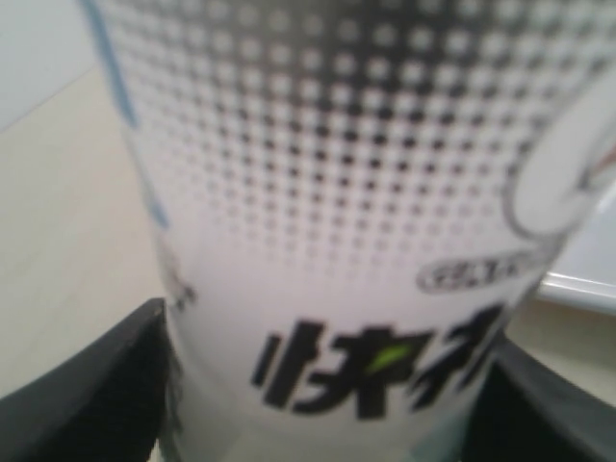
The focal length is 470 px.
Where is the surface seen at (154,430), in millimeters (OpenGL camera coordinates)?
(-32, -47, -101)

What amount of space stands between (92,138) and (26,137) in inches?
2.45

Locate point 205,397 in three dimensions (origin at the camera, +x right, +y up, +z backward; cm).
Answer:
(-1.6, -3.0, -7.5)

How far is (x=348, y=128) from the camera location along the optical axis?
4.6 centimetres

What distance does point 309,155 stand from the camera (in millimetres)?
47

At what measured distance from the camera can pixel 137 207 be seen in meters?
0.259

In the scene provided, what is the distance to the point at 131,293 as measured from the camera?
209 mm

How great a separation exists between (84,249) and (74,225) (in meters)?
0.025

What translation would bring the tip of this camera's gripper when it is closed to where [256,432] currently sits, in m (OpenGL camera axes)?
(-0.009, -0.001, 0.049)

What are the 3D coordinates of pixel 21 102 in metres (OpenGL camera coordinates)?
(-0.230, 0.087, -0.387)

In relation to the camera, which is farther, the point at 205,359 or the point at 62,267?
the point at 62,267

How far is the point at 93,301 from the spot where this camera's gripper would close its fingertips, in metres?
0.130

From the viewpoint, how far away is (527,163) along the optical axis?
50 millimetres

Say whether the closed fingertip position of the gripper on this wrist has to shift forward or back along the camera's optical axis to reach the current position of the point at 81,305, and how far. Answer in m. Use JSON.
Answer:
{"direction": "forward", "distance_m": 0.088}

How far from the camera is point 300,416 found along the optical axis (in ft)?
0.215

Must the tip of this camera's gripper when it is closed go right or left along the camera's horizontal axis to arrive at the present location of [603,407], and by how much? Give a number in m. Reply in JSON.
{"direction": "right", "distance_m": 0.045}

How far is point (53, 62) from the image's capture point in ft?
1.354

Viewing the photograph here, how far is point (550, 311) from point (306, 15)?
6.20 inches

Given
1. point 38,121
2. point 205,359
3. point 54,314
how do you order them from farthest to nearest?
point 38,121
point 54,314
point 205,359

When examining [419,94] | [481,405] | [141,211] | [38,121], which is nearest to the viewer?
[419,94]

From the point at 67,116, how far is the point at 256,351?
0.369m

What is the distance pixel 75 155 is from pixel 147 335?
262 millimetres

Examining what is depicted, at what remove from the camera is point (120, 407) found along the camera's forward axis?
85 millimetres

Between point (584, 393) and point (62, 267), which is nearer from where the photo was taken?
point (584, 393)

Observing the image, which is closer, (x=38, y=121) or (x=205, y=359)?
(x=205, y=359)

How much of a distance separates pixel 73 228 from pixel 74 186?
0.045 m

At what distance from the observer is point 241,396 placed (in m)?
0.068
